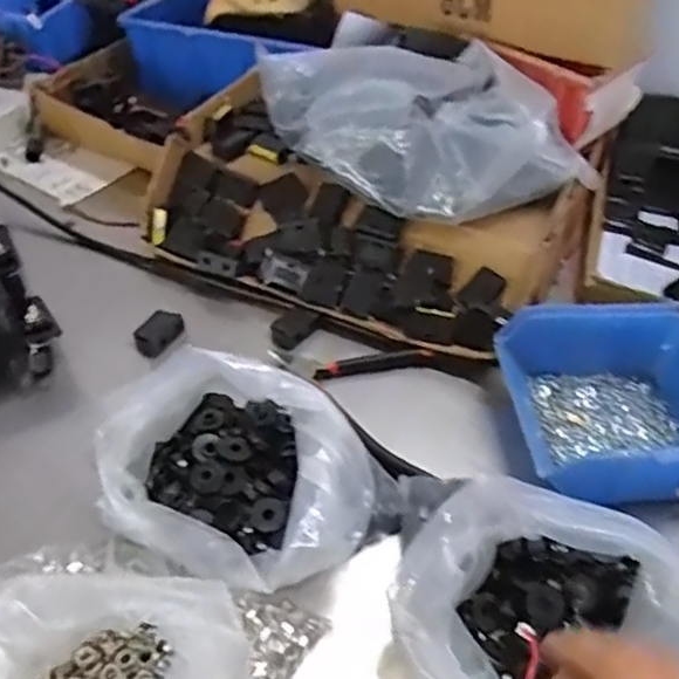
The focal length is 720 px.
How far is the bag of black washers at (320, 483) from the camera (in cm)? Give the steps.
Edge pixels: (96, 467), (373, 467)
Physical size: about 15.0 cm
Size in pixels = 373 - 96 = 277 px
Depth = focal length * physical size / size in pixels = 720 * 15.0 / 277 = 39.0 cm
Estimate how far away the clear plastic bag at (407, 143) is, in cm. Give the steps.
Edge pixels: (258, 47), (596, 184)
Physical size: about 27.6 cm
Size in pixels = sqrt((596 - 258)^2 + (184 - 47)^2) = 365 px
Depth = focal length * physical size / size in pixels = 720 * 27.6 / 365 = 54.4 cm
